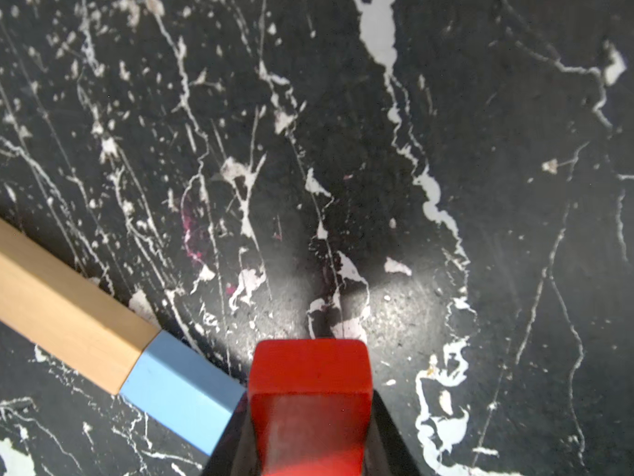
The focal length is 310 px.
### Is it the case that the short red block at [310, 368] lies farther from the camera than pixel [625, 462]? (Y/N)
N.

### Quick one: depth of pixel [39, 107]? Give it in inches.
Looks like 4.6 in.

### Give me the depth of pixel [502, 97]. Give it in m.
The depth is 0.098 m.

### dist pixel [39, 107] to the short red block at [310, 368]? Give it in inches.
It's about 5.3 in.

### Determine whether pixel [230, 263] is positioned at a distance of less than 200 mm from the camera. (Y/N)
Y.

